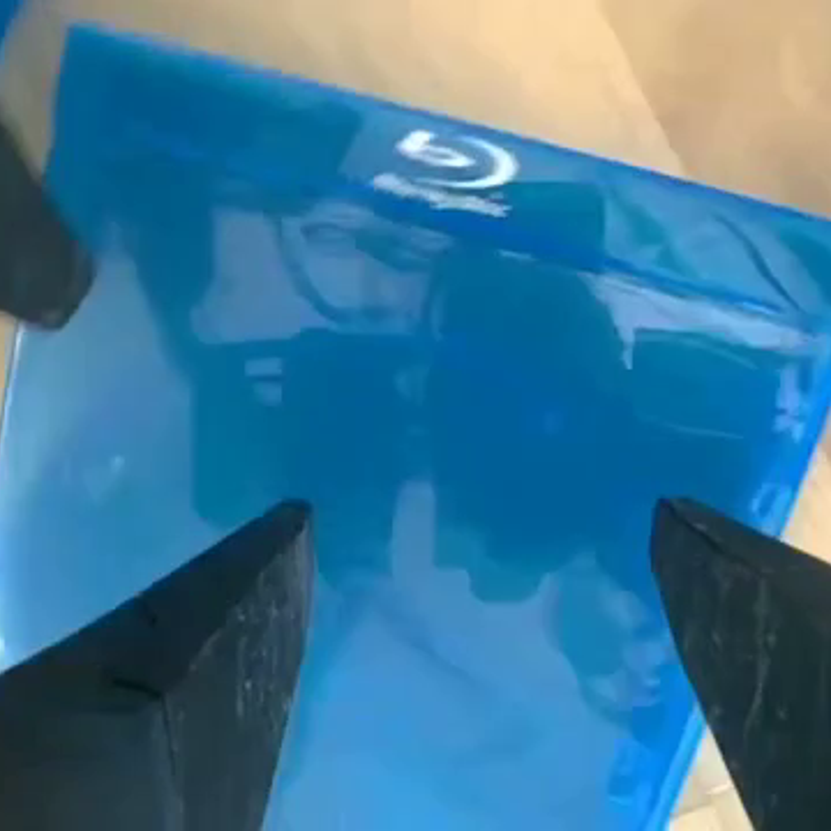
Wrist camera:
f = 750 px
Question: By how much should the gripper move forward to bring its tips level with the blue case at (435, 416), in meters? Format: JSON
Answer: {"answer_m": 0.024}

